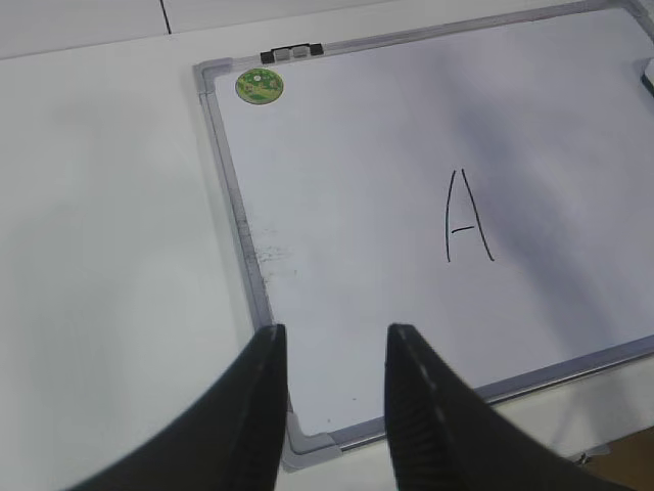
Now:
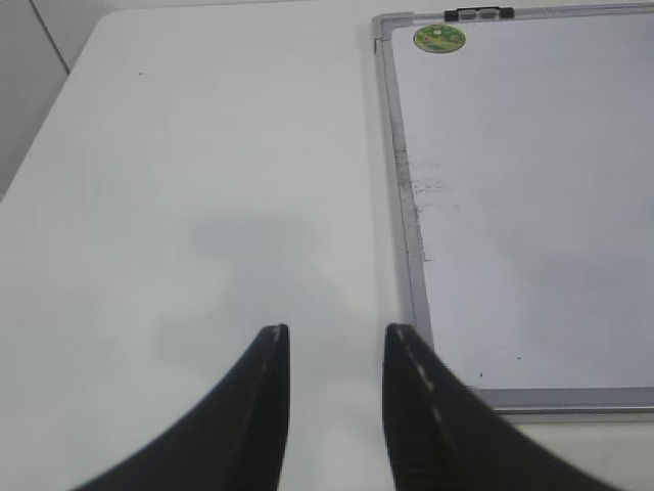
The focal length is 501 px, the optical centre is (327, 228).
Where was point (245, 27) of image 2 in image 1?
[60, 86]
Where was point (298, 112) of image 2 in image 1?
[138, 188]
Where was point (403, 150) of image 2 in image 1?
[244, 220]
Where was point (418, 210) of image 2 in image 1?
[265, 281]
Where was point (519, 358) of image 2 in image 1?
[356, 401]
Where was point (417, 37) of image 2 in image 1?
[238, 86]
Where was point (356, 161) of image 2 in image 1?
[203, 237]
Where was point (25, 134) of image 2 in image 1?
out of view
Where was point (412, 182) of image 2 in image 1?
[256, 253]
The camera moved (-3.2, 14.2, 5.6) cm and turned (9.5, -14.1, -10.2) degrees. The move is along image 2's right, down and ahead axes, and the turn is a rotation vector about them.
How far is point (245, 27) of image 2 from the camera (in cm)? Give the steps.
Match in image 1: (60, 86)
Lens distortion: small
With the camera's turn undone = (60, 86) rotated by (-9.5, 14.1, 10.2) degrees = (227, 151)
Parallax in y = 151 − 27 = 124 px
Pixels from centre = 151 − 228 = -77 px
Depth = (focal length × move down − pixels from centre × move ahead) / parallax = (501 × 14.2 − (-77) × 5.6) / 124 = (7114.2 − (-431.2)) / 124 = 7545.4 / 124 = 60.8 cm
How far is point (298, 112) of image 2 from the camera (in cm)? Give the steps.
Match in image 1: (138, 188)
Lens distortion: small
With the camera's turn undone = (138, 188) rotated by (-9.5, 14.1, 10.2) degrees = (272, 251)
Parallax in y = 251 − 112 = 139 px
Pixels from centre = 251 − 228 = 23 px
Depth = (focal length × move down − pixels from centre × move ahead) / parallax = (501 × 14.2 − 23 × 5.6) / 139 = (7114.2 − 128.8) / 139 = 6985.4 / 139 = 50.3 cm
